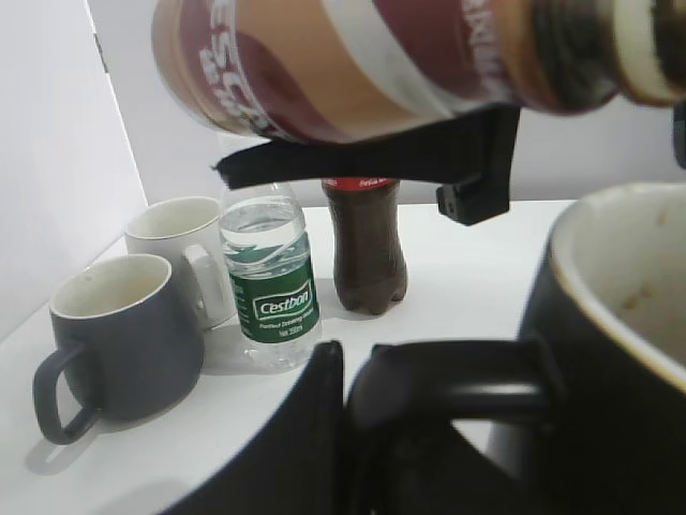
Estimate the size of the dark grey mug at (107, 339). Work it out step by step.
Real span ≈ 11.2 cm
Endpoints: (86, 270), (134, 422)
Span in pixels = √((134 − 86)² + (422 − 270)²) = 159 px
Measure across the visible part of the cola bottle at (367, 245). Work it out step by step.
Real span ≈ 5.4 cm
Endpoints: (335, 248), (400, 243)
Span in pixels = √((400 − 335)² + (248 − 243)²) = 65 px
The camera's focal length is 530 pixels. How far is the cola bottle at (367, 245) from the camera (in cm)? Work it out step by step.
Depth = focal length × real span ÷ span in pixels = 530 × 5.4 ÷ 65 = 44.0 cm
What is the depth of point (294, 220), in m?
0.350
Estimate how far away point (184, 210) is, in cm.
47.2
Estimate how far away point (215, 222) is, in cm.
43.0
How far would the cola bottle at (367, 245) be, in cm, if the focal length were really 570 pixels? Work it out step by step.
Depth = focal length × real span ÷ span in pixels = 570 × 5.4 ÷ 65 = 47.4 cm
